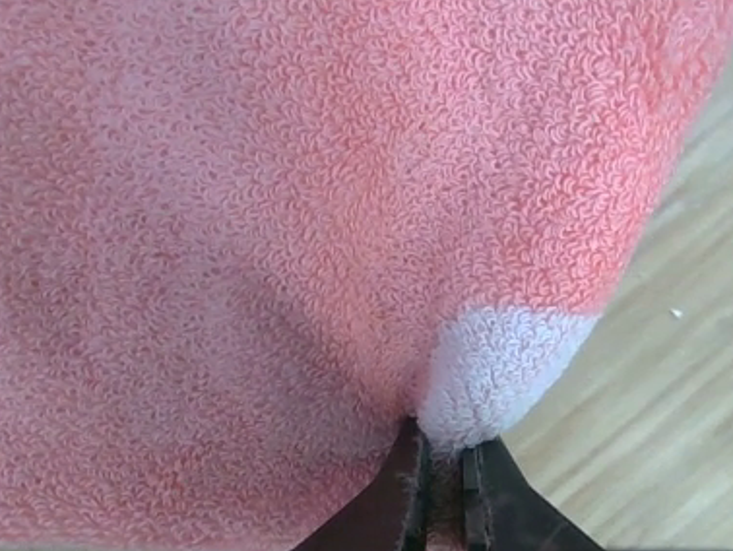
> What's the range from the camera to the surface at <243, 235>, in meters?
0.130
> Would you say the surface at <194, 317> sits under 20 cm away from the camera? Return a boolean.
true
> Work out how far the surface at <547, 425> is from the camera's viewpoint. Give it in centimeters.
15.5
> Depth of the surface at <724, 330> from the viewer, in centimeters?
15.2
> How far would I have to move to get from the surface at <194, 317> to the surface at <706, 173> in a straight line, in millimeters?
98
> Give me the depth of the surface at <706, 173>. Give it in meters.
0.141
